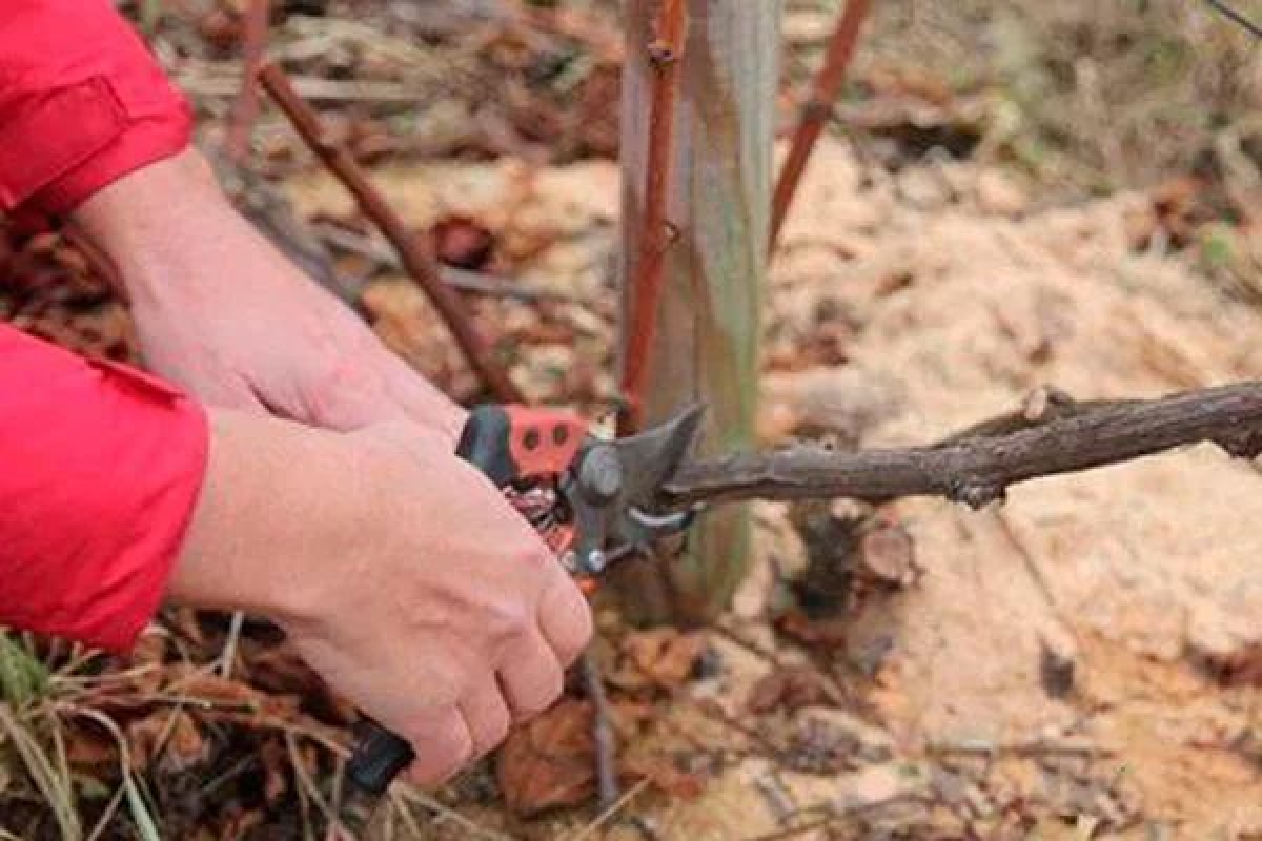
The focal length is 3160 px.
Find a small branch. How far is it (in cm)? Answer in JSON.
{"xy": [394, 236], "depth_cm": 138.2}
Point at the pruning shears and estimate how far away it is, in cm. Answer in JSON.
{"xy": [562, 509], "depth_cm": 118.8}
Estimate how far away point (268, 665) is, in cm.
131.4
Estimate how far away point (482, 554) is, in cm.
106.7
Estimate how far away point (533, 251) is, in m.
1.639
